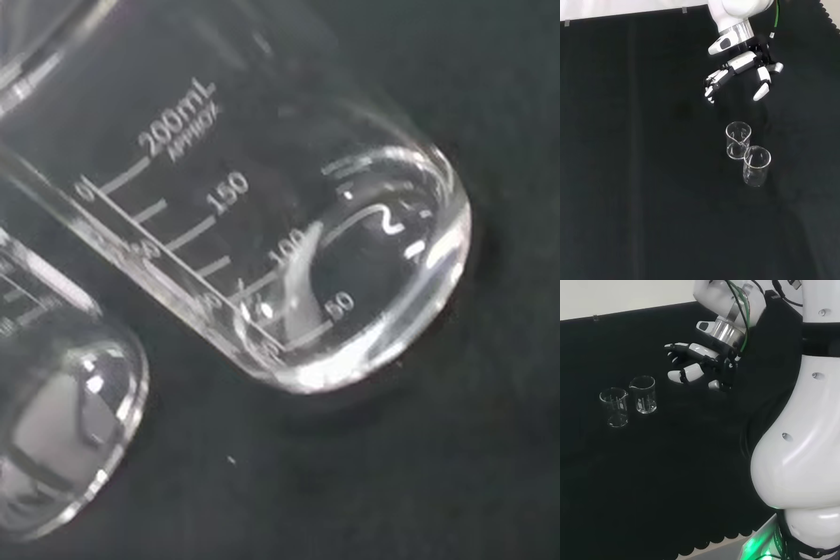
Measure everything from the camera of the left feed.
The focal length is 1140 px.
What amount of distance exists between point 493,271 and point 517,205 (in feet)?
0.052

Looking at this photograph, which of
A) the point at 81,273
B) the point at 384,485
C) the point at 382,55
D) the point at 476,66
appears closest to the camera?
the point at 384,485

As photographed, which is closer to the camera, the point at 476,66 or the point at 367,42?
the point at 476,66

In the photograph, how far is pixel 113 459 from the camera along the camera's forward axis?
10.94 inches

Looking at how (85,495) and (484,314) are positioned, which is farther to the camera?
(85,495)

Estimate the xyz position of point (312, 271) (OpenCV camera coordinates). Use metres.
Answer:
(0.006, -0.002, 0.223)

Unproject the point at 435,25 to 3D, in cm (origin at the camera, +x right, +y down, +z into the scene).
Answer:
(3.9, -6.5, 29.4)

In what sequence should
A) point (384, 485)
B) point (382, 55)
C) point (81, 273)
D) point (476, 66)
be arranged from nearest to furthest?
point (384, 485) → point (476, 66) → point (382, 55) → point (81, 273)

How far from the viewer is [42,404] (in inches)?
12.24

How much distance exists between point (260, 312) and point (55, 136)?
0.056 m

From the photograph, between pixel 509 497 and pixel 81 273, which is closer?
pixel 509 497

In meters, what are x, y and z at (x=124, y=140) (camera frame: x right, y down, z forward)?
(-0.027, -0.024, 0.195)

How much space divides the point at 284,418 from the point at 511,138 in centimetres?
7.7

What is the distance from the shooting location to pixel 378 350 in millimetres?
232

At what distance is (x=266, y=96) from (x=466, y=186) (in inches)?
2.44

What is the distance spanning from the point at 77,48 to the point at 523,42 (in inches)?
4.73

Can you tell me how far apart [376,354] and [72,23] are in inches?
3.61

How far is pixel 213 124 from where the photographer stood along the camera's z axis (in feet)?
0.652

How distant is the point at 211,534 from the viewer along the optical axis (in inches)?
9.40

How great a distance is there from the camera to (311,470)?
229mm

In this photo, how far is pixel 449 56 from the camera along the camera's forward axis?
0.921ft

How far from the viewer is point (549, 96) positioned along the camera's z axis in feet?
0.809

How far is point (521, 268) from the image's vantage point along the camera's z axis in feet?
0.730
